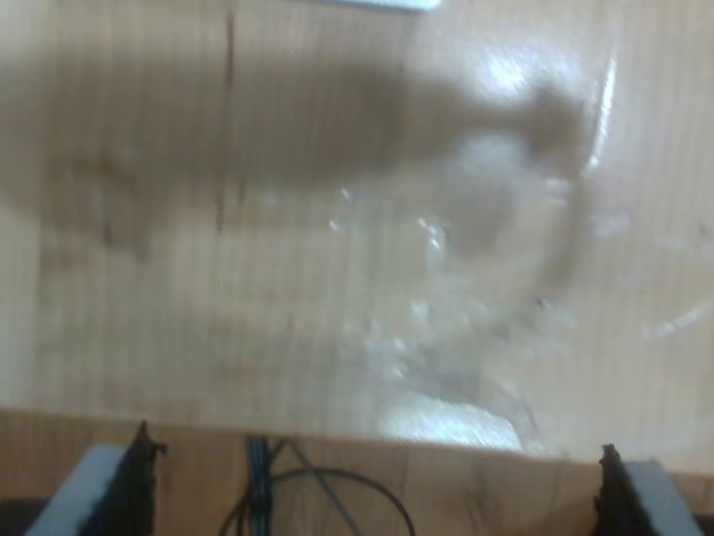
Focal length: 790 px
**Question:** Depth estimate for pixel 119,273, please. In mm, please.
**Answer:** I'd estimate 201 millimetres.

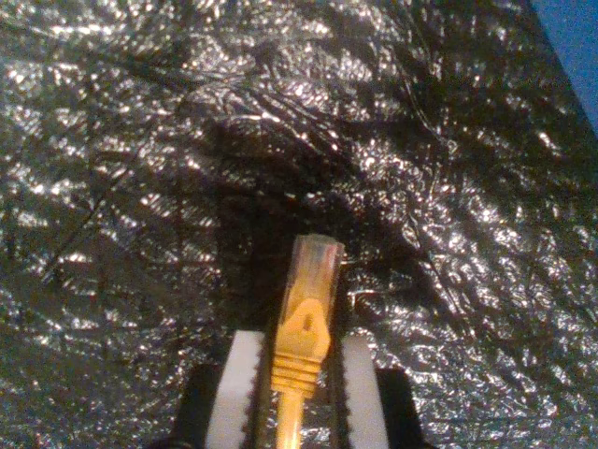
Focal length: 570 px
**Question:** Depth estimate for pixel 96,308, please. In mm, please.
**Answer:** I'd estimate 136 millimetres.

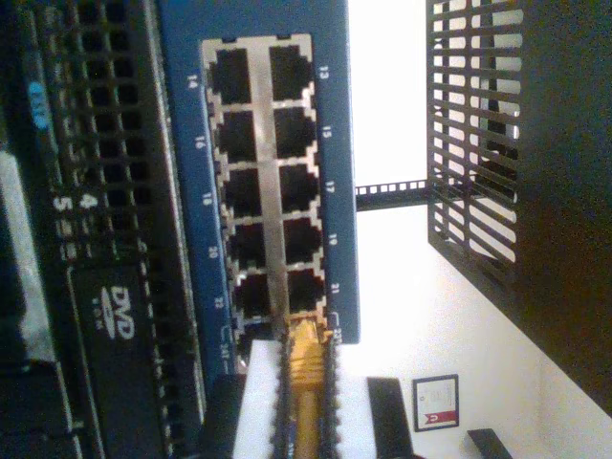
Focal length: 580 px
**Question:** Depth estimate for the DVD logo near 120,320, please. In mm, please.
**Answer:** I'd estimate 139 millimetres.

